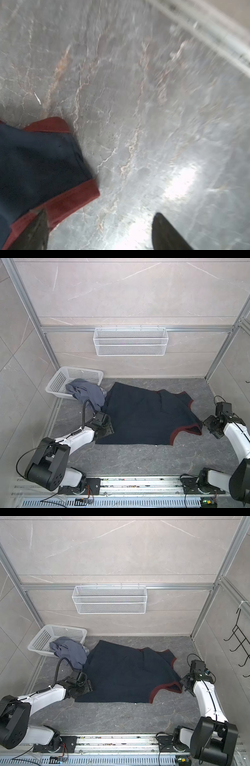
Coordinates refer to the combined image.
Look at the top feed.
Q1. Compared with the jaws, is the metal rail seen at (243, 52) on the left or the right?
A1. Right.

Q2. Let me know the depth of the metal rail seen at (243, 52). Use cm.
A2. 16.4 cm.

